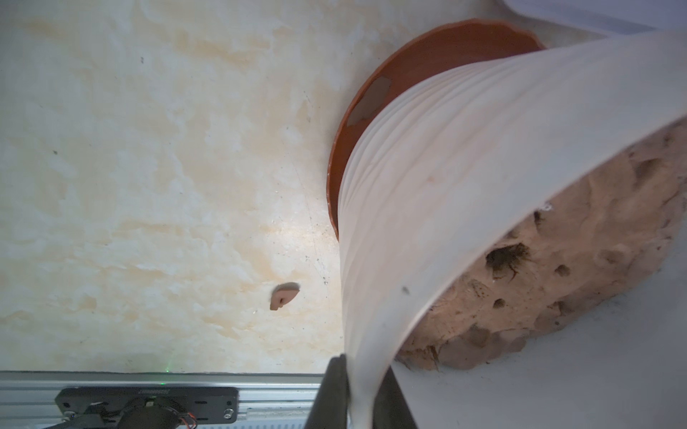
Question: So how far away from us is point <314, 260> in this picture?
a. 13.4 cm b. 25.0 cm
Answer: b. 25.0 cm

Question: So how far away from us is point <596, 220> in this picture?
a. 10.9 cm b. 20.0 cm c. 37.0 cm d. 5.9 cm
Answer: a. 10.9 cm

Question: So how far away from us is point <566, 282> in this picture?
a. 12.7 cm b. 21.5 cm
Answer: a. 12.7 cm

